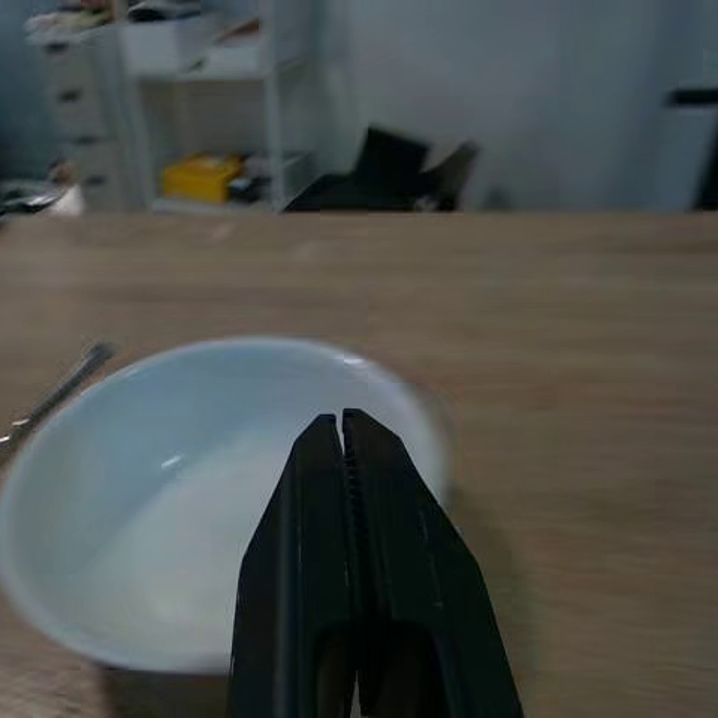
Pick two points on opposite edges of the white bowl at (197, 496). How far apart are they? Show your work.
Actual size ~ 14.9 cm
Opposite edges: (36, 626), (368, 360)
Apparent size = sqrt((368 - 36)**2 + (626 - 360)**2) = 425 px
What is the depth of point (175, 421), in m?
0.269
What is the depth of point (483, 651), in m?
0.063
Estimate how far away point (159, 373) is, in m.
0.267
